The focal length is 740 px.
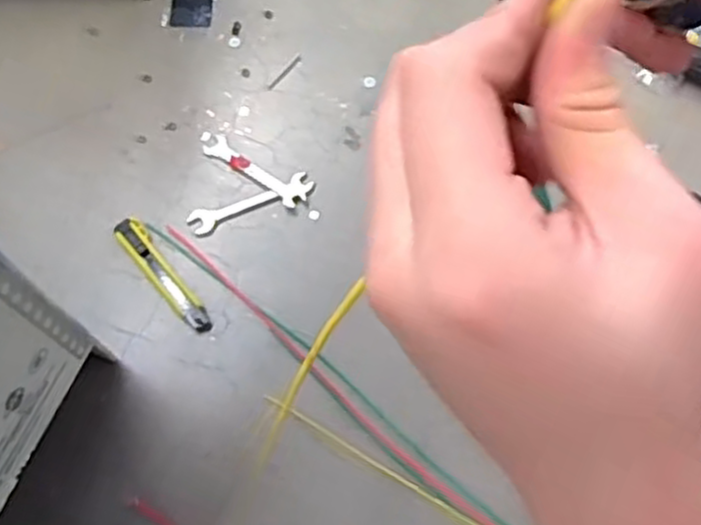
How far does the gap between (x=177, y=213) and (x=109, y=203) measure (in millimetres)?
79

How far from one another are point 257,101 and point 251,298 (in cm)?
25.9

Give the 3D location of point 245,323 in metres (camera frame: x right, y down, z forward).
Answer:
(-0.114, 0.066, 0.800)

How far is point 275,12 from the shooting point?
963 millimetres

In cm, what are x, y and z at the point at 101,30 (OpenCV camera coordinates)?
(-31.7, -29.6, 94.5)

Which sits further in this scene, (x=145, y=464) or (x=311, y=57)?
(x=311, y=57)

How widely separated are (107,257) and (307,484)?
1.089 ft

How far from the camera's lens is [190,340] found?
79.4 cm

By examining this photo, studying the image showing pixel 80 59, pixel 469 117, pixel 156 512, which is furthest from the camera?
pixel 80 59

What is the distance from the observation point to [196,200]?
2.820 feet

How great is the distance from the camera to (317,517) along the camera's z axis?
2.427ft

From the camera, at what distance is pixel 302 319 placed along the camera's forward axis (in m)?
0.803

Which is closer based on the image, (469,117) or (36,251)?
(469,117)

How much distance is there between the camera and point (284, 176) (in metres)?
0.869

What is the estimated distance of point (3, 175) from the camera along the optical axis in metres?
0.853

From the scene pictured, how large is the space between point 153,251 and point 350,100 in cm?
30.0

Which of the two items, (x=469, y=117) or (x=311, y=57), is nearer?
(x=469, y=117)

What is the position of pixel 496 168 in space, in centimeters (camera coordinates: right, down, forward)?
(3.1, -2.0, 15.6)

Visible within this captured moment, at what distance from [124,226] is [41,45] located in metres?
0.285

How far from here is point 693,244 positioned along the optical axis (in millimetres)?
166

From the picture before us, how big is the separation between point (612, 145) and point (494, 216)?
4.2 centimetres

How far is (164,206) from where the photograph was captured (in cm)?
85.5

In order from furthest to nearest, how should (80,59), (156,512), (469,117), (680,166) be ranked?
1. (80,59)
2. (680,166)
3. (156,512)
4. (469,117)
